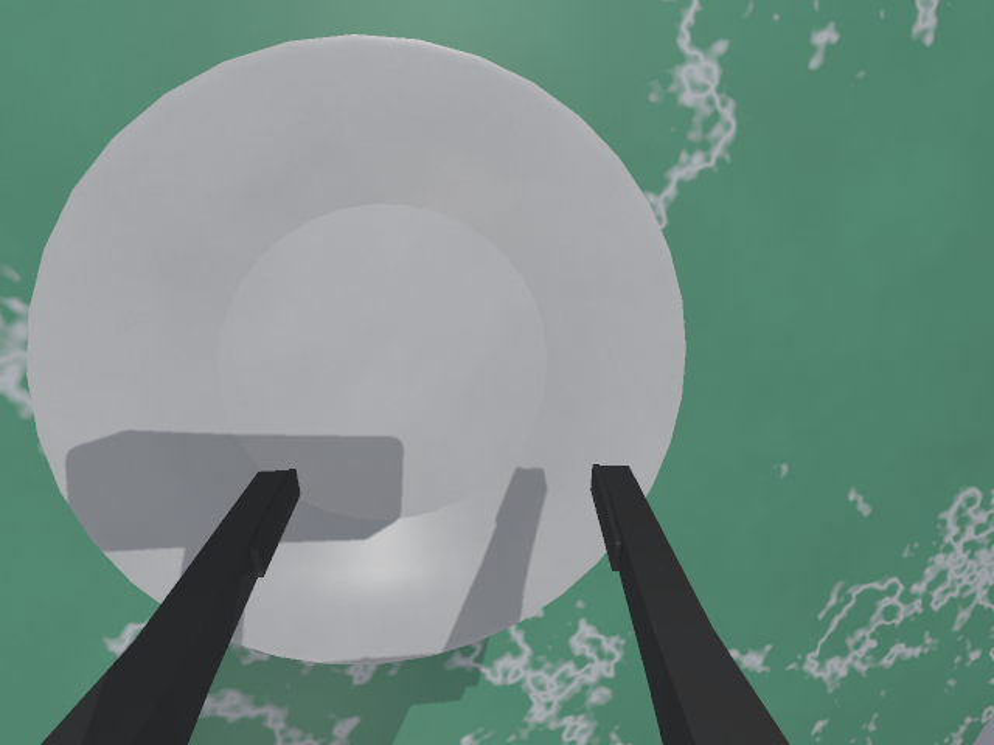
the plate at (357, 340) horizontal side vs hand:
left
forward distance from the gripper tips along the gripper's pointing direction to the spot at (493, 227) (inches):
2.2
distance, fingertips to the spot at (30, 155) (inches):
5.0
gripper advance to level with the plate (inches):
1.7
remaining stroke from the jaw tips to the spot at (263, 668) (inches):
0.7
